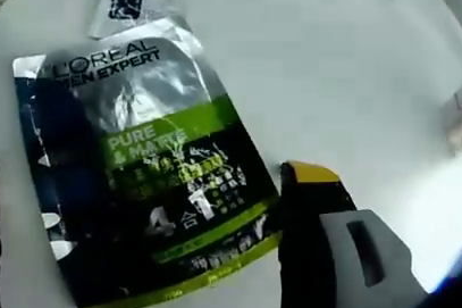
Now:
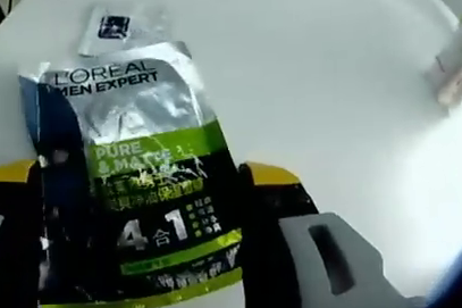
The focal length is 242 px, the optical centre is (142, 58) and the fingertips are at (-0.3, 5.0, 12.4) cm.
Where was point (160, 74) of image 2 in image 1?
[162, 52]
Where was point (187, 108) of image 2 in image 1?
[195, 84]
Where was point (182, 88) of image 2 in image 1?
[186, 63]
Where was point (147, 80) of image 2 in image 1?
[149, 59]
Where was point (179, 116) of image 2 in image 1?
[188, 93]
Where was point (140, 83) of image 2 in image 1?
[143, 64]
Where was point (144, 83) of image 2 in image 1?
[147, 63]
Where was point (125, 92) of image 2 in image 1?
[129, 75]
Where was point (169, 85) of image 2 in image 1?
[174, 63]
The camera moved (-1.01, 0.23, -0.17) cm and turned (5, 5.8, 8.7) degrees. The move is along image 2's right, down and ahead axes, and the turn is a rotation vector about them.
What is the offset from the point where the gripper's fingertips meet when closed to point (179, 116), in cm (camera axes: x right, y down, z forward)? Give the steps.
Match in image 1: (188, 93)
Lens distortion: small
Without the rotation = (188, 93) rotated by (-5, -5.8, -8.7) degrees = (170, 109)
Parallax in x = 170 − 179 = -9 px, too small to triangulate
Depth ≈ 13.3 cm
Right of the camera = (x − centre x) × depth ÷ focal length = (179 − 142) × 13.3 ÷ 242 = 2.0 cm
Down from the camera = (y − centre y) × depth ÷ focal length = (116 − 58) × 13.3 ÷ 242 = 3.2 cm
Offset = (right, down, depth) − fingertips = (2.0, 3.2, 13.3) − (-0.3, 5.0, 12.4) = (2.3, -1.8, 0.9) cm
Between the fingers? maybe
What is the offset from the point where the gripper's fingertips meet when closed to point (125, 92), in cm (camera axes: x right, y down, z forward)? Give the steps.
Match in image 1: (129, 75)
Lens distortion: small
Without the rotation = (129, 75) rotated by (-5, -5.8, -8.7) degrees = (108, 100)
Parallax in x = 108 − 125 = -17 px
Pixels from centre = 108 − 142 = -34 px
Depth = (focal length × move right − pixels from centre × move ahead) ÷ parallax = (242 × (-1.01) − (-34) × (-0.17)) ÷ (-17) = (-244.42 − 5.78) ÷ (-17) = -250.2 ÷ (-17) = 14.7 cm
Right of the camera = (x − centre x) × depth ÷ focal length = (125 − 142) × 14.7 ÷ 242 = -1.0 cm
Down from the camera = (y − centre y) × depth ÷ focal length = (92 − 58) × 14.7 ÷ 242 = 2.1 cm
Offset = (right, down, depth) − fingertips = (-1.0, 2.1, 14.7) − (-0.3, 5.0, 12.4) = (-0.7, -2.9, 2.3) cm
Between the fingers? no
